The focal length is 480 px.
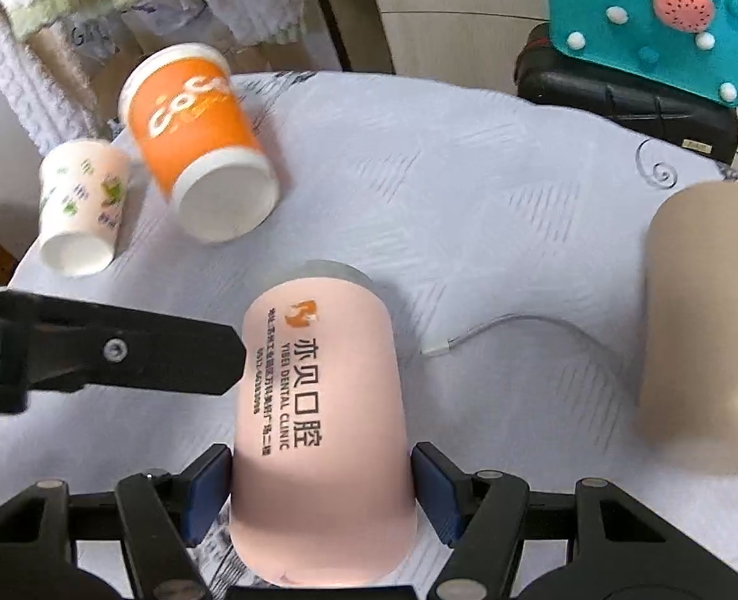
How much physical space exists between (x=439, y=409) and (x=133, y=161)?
0.32 meters

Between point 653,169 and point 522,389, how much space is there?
174mm

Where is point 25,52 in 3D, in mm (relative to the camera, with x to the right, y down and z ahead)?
(-591, -467, 603)

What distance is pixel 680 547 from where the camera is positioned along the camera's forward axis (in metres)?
0.06

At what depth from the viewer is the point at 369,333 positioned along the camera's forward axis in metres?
0.14

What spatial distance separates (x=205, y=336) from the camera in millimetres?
105

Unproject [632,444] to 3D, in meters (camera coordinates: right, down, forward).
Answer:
(0.118, 0.060, 0.181)

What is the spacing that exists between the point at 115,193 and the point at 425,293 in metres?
0.23

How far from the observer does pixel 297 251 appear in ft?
0.88

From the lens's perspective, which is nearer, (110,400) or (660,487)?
(660,487)

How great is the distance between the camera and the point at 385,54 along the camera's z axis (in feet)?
3.78

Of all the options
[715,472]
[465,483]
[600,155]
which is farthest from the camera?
[600,155]

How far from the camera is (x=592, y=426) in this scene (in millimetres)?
189

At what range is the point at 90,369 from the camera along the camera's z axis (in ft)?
0.26

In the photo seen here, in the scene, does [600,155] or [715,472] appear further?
[600,155]

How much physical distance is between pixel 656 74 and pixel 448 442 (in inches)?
24.90

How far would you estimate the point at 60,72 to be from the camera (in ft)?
2.29

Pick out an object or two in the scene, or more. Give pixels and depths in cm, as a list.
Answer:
- orange cup (205, 146): 24.5 cm
- white patterned cup (83, 211): 26.9 cm
- pink cup (320, 416): 12.5 cm
- cloth-covered table (454, 172): 27.9 cm
- tan cup (723, 326): 13.6 cm
